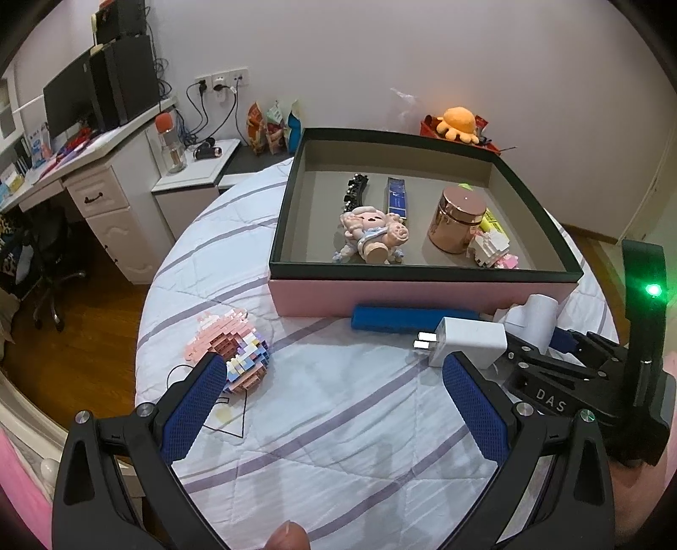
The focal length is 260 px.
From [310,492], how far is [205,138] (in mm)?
1353

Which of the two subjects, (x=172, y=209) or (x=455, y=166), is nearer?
(x=455, y=166)

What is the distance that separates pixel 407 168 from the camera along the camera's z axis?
0.33 meters

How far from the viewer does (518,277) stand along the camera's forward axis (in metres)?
0.16

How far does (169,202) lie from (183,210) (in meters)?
0.07

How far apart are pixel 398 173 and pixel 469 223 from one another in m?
0.16

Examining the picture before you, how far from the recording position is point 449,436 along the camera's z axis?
0.14 metres

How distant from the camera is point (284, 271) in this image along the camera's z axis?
16.1cm

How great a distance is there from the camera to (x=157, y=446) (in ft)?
0.16

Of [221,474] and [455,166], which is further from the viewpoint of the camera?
[455,166]

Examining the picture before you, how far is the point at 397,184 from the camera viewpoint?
283 mm

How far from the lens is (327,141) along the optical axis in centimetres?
30.8

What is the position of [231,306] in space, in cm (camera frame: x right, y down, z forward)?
(-8.2, 2.2, 19.9)

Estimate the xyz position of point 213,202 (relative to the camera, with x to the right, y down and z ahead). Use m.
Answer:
(-0.149, -0.095, 0.295)

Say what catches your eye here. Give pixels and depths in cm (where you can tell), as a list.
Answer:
- blue pack [397,198]: 26.5 cm
- white charger [466,340]: 15.1 cm
- blue bar [415,318]: 18.1 cm
- orange plush [458,122]: 82.7 cm
- chair [47,261]
- monitor [67,102]

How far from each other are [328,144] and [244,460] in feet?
1.14

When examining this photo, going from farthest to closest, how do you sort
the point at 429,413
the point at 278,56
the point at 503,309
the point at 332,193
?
the point at 278,56 → the point at 332,193 → the point at 503,309 → the point at 429,413

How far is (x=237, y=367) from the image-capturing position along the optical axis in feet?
0.49
